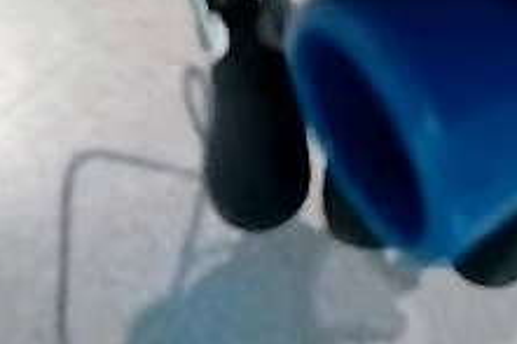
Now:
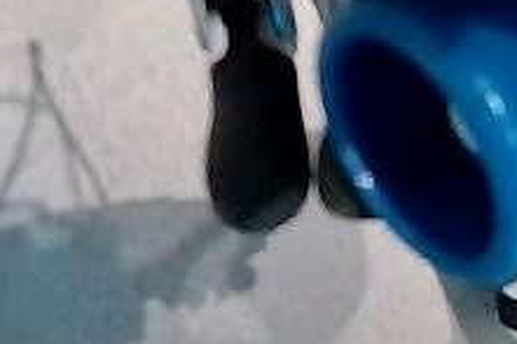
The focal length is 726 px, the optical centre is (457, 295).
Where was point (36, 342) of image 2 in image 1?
out of view
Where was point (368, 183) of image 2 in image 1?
moved
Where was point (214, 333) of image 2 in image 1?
out of view
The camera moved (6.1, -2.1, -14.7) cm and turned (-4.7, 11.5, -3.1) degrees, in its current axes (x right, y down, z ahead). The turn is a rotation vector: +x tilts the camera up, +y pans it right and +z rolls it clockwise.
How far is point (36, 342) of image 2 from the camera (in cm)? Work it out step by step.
Match in image 1: out of view, so can't triangulate
Depth by eye ~ 49.2 cm
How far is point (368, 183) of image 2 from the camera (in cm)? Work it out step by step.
Match in image 1: it moved, so can't triangulate
Depth by eye ~ 9.4 cm
